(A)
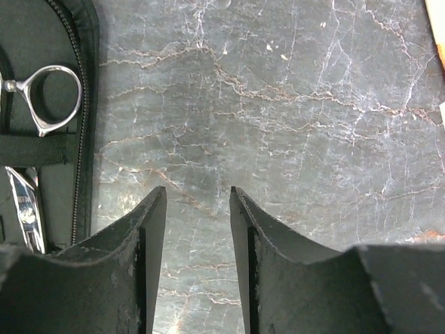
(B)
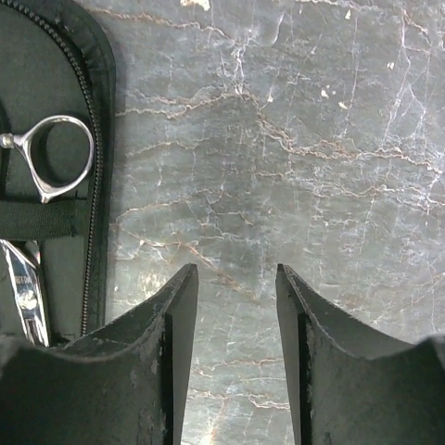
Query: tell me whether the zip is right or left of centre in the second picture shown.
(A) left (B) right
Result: (A)
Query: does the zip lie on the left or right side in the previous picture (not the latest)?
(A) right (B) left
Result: (B)
